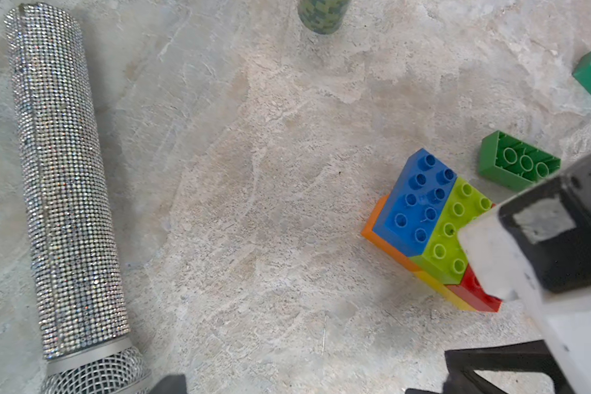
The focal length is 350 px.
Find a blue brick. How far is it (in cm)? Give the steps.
Location: (415, 204)
Opposite edges: (394, 247), (438, 160)
Apparent size = √((438 − 394)² + (247 − 160)²) = 97 px
Actual size ≈ 6.2 cm
Depth = focal length × actual size ÷ apparent size = 350 × 6.2 ÷ 97 = 22.4 cm
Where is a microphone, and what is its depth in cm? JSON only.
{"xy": [98, 374], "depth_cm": 15.8}
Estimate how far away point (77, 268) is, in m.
0.17
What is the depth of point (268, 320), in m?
0.22
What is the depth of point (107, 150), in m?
0.22
